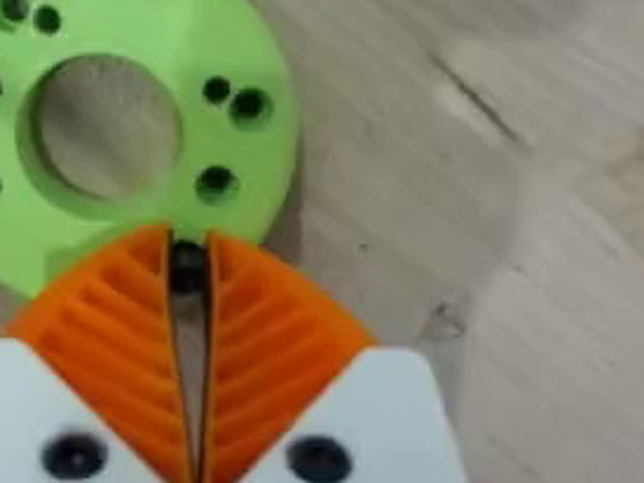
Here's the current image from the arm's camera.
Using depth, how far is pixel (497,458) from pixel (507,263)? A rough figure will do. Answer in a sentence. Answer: It's about 6 cm.
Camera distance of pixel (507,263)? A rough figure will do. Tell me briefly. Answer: 23 cm or so.
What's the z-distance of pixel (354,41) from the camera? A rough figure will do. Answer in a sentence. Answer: The depth is 21 cm.
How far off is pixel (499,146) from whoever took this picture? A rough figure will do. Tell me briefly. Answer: Depth: 22 cm.
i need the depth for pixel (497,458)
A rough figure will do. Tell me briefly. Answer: 25 cm or so.
